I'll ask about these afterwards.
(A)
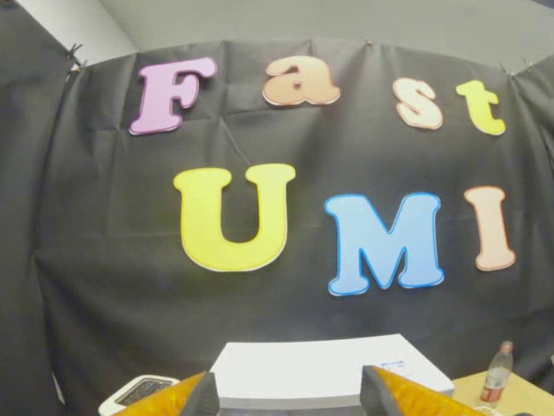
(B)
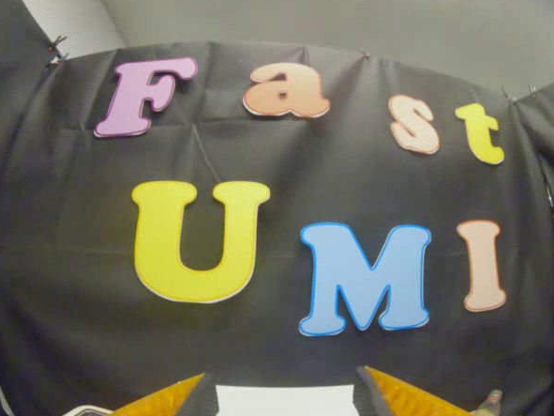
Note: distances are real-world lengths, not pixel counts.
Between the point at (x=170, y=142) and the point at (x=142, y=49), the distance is 49.8 cm.
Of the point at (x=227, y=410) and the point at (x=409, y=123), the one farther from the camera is the point at (x=409, y=123).
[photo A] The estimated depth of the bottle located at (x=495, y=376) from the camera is 46.3 cm.
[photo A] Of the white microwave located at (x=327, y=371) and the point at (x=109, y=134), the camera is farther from the point at (x=109, y=134).
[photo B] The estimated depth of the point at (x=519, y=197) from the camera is 81.3 cm.
